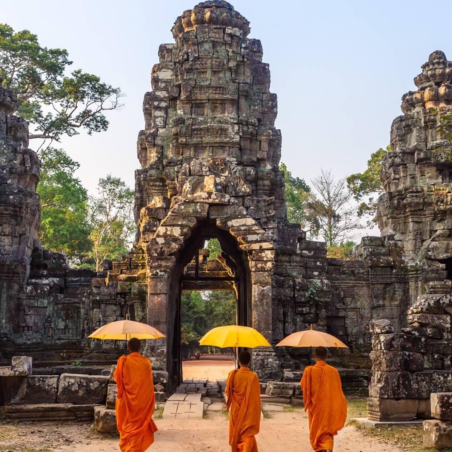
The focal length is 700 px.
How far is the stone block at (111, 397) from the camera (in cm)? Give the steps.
Endpoints: (113, 383), (110, 408)
Actual size ≈ 34.0 cm
Size in the image = √((113 − 110)² + (408 − 383)²) = 25 px
Depth = focal length × actual size ÷ size in the image = 700 × 34.0 ÷ 25 = 952.0 cm
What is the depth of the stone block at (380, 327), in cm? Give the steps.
Endpoints: (369, 327), (393, 325)
Actual size ≈ 32.5 cm
Size in the image = √((393 − 369)² + (327 − 325)²) = 24 px
Depth = focal length × actual size ÷ size in the image = 700 × 32.5 ÷ 24 = 947.9 cm
